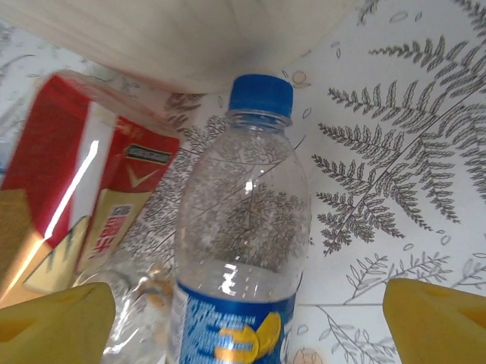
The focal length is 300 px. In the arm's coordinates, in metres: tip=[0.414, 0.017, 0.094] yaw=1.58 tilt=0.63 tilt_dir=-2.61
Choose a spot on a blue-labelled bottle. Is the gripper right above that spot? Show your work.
Blue-labelled bottle: pixel (244, 223)
Going straight down, the gripper lands at: (271, 276)
Gap right in the picture ≈ -0.011 m
Gap up in the picture ≈ 0.021 m
Picture right, in the arm's axes = (cos(yaw), sin(yaw)) = (cos(1.58), sin(1.58)) = (-0.009, 1.000)
Picture up, in the arm's axes = (-sin(yaw), cos(yaw)) = (-1.000, -0.009)
Move = gap right × picture right + gap up × picture up = -0.011 × (-0.009, 1.000) + 0.021 × (-1.000, -0.009) = (-0.021, -0.011) m
Target = tip + move = (0.414, 0.017) + (-0.021, -0.011) = (0.393, 0.006) m
Distance to move = √((-0.021)² + (-0.011)²) = 0.024 m
Lined up (within 0.02 m)? 0.024 ≥ 0.02, so no
